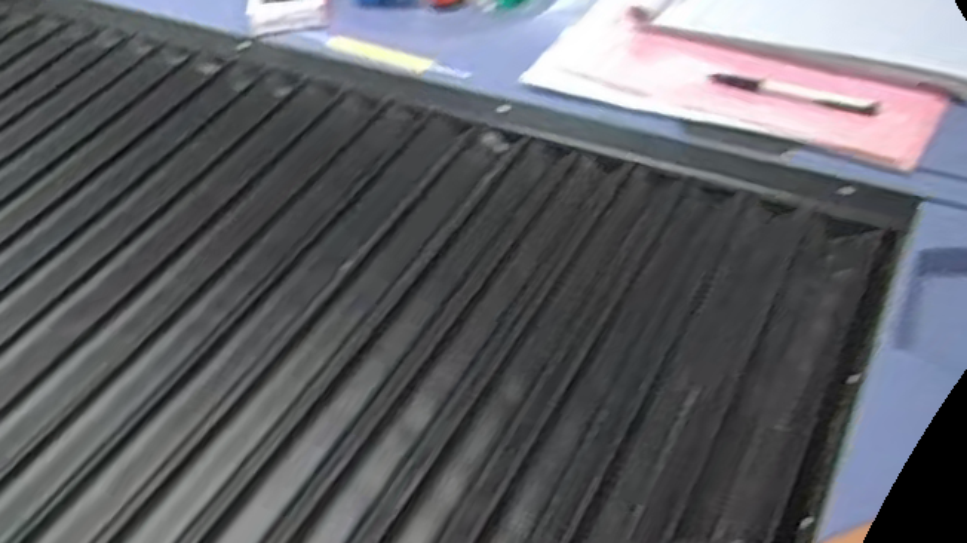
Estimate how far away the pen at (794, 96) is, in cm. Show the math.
Opposite edges: (708, 75), (879, 109)
True size across the line of sight ~ 14.4 cm
Size in pixels = sqrt((879 - 708)**2 + (109 - 75)**2) = 174 px
Focal length ~ 950 px
Depth = focal length * true size / size in pixels = 950 * 14.4 / 174 = 78.6 cm
